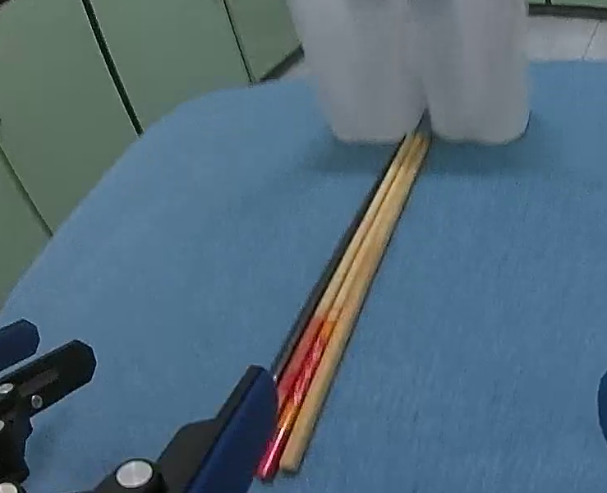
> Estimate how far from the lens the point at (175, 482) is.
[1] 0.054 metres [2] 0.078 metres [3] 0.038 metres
[2]
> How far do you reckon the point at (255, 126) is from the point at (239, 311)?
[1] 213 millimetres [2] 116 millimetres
[1]
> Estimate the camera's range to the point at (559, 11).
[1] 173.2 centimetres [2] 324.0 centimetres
[1]
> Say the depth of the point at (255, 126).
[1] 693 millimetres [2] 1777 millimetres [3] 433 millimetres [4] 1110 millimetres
[3]
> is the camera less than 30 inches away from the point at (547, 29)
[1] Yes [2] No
[2]
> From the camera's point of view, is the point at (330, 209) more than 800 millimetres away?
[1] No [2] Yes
[1]
